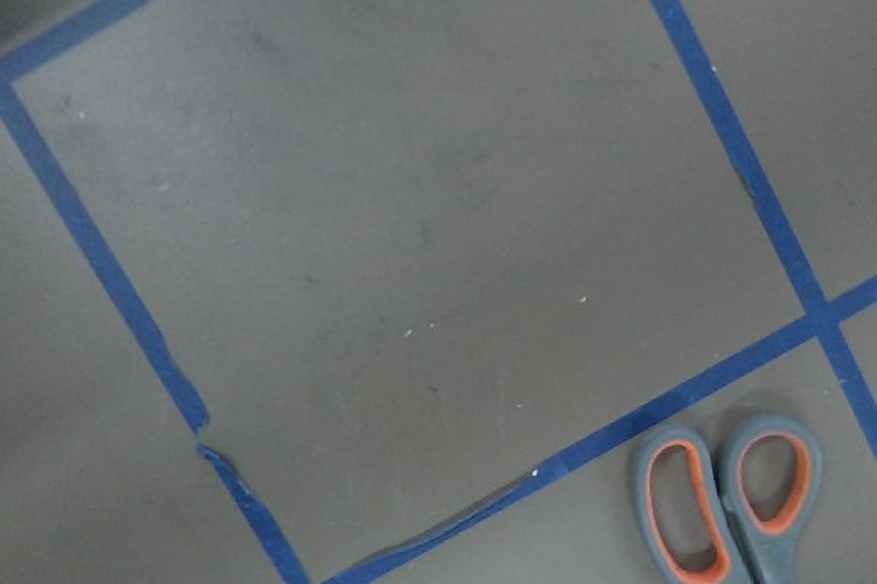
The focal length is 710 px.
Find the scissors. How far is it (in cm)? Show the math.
Position in the image: (751, 567)
Opposite edges: (636, 503), (797, 540)
Size in the image = sqrt((797 - 636)**2 + (540 - 503)**2) = 165 px
Real size ~ 6.8 cm
Distance = focal length * real size / size in the image = 710 * 6.8 / 165 = 29.3 cm
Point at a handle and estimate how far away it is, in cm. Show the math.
Position in the image: (767, 540)
Opposite edges: (725, 506), (813, 506)
Size in the image = 813 - 725 = 88 px
Real size ~ 3.6 cm
Distance = focal length * real size / size in the image = 710 * 3.6 / 88 = 29.0 cm
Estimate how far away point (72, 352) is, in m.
0.276
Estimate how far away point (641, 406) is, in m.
0.286
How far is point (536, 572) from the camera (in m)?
0.293
